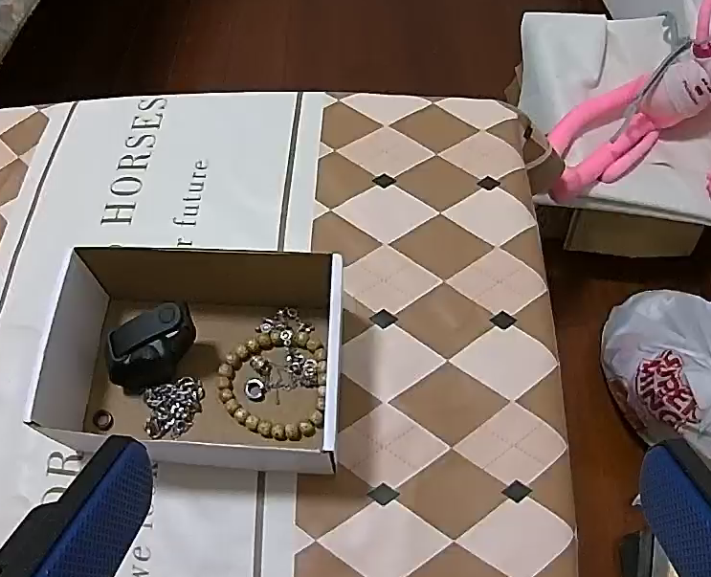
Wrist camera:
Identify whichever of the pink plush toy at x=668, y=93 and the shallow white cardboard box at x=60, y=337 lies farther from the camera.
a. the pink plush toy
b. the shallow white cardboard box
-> a
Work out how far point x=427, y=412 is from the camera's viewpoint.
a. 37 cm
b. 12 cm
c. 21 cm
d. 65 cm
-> a
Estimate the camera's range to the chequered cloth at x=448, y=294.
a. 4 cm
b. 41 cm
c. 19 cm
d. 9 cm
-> b
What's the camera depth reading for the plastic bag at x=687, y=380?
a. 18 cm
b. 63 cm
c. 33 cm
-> b
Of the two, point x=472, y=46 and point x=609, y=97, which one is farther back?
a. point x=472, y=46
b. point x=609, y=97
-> a
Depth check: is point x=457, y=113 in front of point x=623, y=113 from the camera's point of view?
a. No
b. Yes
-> b
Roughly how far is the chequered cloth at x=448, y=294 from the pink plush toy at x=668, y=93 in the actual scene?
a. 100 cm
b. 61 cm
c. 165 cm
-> b
